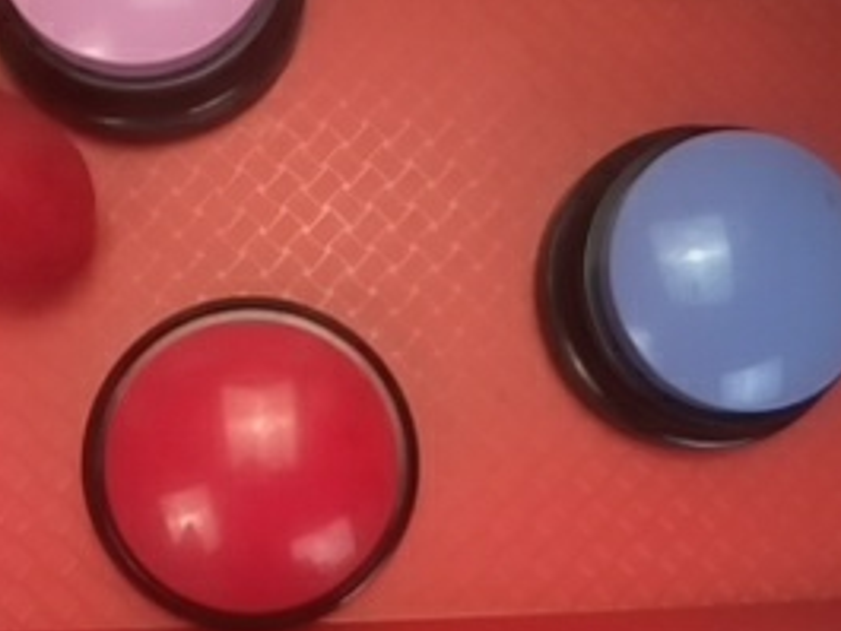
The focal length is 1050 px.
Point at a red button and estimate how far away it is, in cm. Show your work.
Location: (245, 458)
Edges: (124, 566), (377, 364)
Apparent size = √((377 − 124)² + (566 − 364)²) = 324 px
Actual size ≈ 7.8 cm
Distance from the camera = focal length × actual size ÷ apparent size = 1050 × 7.8 ÷ 324 = 25.3 cm
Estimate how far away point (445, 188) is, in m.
0.287
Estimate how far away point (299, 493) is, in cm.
24.3
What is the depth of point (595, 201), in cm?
26.9
